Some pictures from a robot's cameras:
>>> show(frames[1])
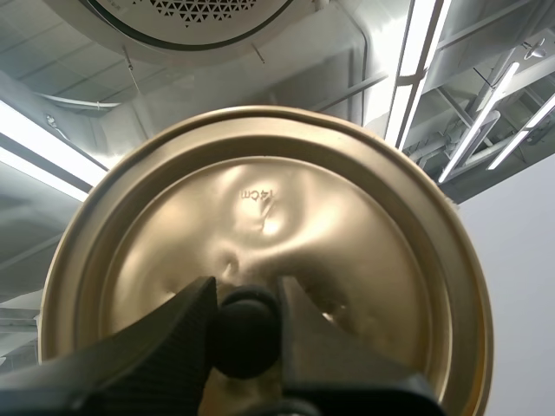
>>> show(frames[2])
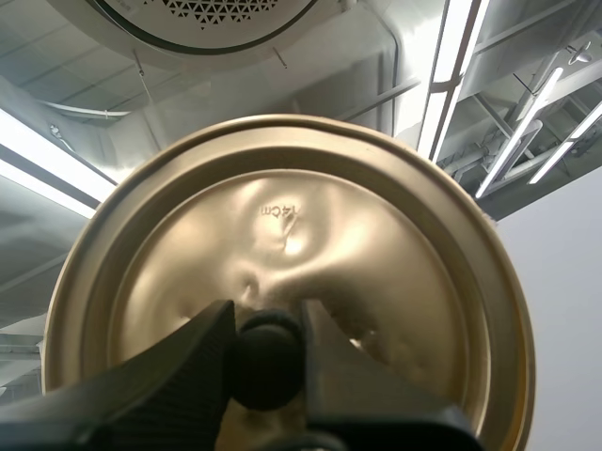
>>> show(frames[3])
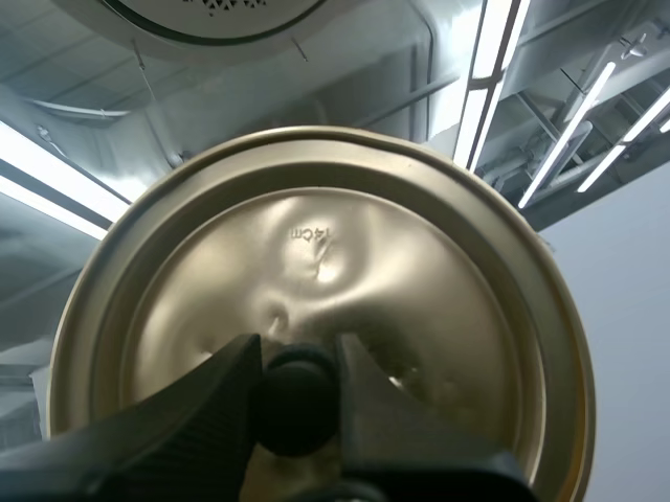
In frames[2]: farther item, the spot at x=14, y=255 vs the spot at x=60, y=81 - the spot at x=14, y=255
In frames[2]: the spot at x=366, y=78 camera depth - 2.0 meters
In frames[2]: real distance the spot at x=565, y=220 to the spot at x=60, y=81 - 1.8 meters
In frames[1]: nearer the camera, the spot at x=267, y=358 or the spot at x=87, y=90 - the spot at x=267, y=358
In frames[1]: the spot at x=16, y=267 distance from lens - 2.3 meters
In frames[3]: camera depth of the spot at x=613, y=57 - 2.6 meters
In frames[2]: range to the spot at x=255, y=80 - 1.8 meters
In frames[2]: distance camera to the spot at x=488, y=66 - 2.2 meters
